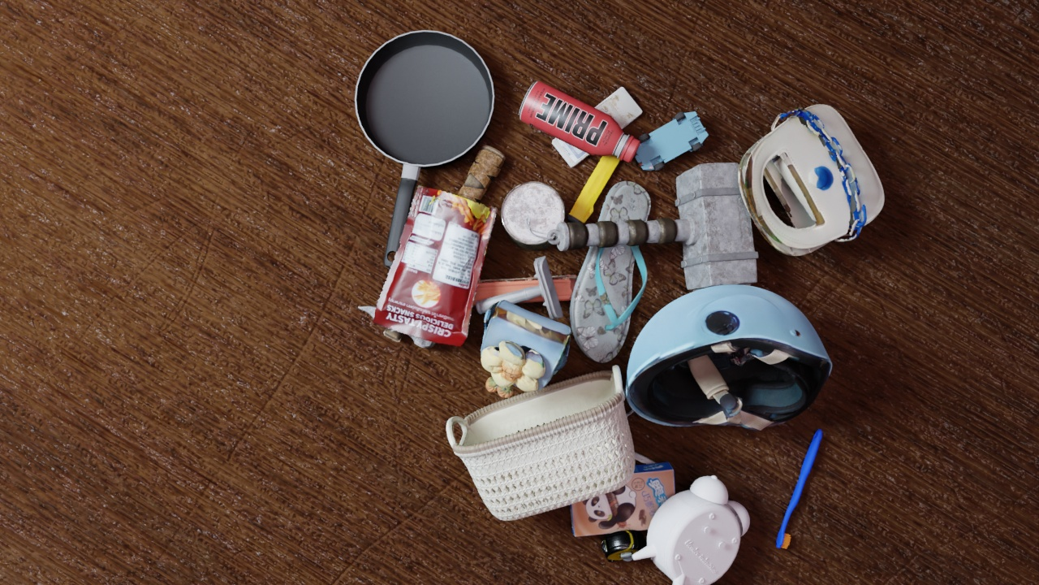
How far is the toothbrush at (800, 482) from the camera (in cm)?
108.4
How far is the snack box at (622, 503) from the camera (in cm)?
107.2
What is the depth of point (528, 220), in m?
1.04
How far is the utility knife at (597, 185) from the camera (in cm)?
111.1
